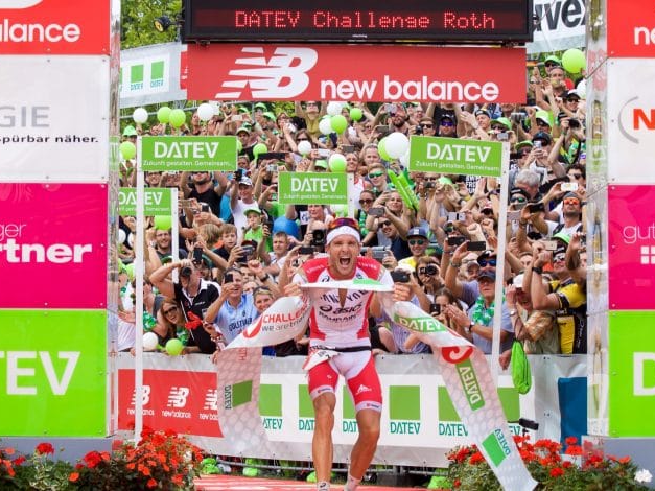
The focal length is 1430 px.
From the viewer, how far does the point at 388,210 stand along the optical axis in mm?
17910

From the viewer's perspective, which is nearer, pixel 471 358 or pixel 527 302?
pixel 471 358

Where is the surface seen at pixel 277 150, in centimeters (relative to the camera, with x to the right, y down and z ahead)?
(-79, -149, 2268)

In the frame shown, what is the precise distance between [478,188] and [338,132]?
16.4 ft

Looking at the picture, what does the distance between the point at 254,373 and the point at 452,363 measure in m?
1.65

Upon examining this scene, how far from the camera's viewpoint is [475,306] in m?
14.7

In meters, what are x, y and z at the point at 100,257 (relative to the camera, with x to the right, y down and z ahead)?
(-1.57, 0.08, 9.96)

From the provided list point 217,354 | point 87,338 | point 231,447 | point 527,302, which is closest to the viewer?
point 87,338

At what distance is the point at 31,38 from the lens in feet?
32.9

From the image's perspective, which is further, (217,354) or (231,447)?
(231,447)

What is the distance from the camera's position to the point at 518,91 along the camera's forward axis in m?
11.4

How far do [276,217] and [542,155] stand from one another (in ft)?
15.0

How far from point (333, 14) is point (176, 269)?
7.13m

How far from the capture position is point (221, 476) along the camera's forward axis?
55.4ft

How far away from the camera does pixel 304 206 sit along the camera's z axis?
2068 cm

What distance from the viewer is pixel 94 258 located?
995 centimetres

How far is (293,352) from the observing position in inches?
656

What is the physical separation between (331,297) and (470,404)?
1401 mm

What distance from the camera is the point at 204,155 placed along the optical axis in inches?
587

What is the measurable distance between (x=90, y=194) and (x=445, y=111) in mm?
11021

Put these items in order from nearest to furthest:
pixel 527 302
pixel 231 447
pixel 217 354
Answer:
pixel 217 354, pixel 527 302, pixel 231 447

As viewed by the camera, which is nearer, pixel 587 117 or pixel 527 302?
pixel 587 117

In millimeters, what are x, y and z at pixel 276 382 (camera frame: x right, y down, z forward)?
(-585, 1572, 16423)
